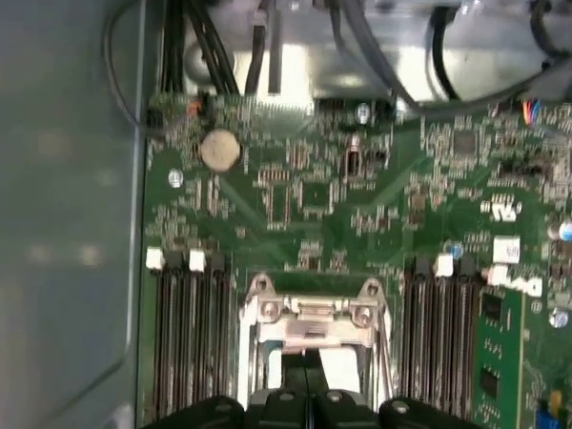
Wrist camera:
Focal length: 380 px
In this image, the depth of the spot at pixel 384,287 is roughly 0.191 meters.
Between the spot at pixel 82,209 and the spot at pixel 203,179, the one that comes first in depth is the spot at pixel 82,209.
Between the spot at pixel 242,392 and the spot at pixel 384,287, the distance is 0.089 meters.
